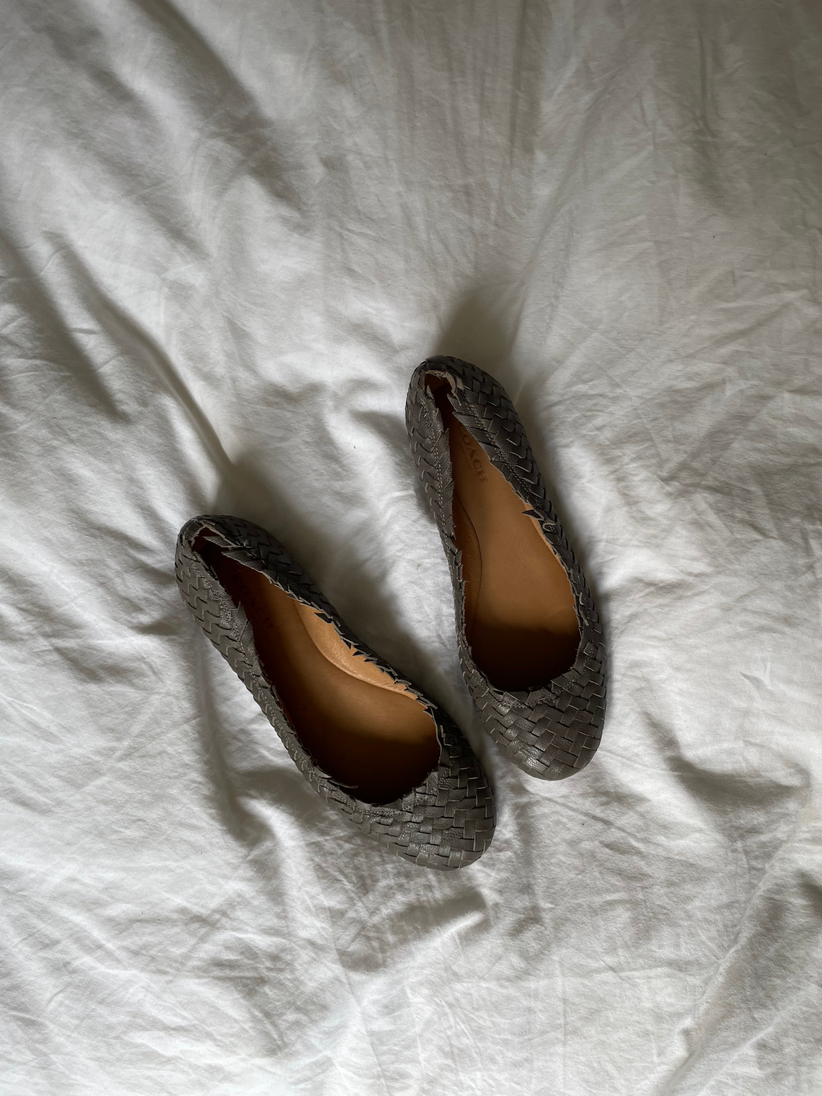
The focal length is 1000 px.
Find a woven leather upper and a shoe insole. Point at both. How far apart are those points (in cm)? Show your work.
Woven leather upper: at (570, 696), depth ~ 56.0 cm
Shoe insole: at (505, 570), depth ~ 59.7 cm
Gap in the image plane ~ 7.7 cm
Depth gap = 59.7 - 56.0 = 3.7 cm
Total distance = sqrt(gap in the image plane**2 + depth gap**2) = sqrt(7.7**2 + 3.7**2) = 8.5 cm
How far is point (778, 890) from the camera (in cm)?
56.1
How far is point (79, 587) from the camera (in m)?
0.595
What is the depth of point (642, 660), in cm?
58.5
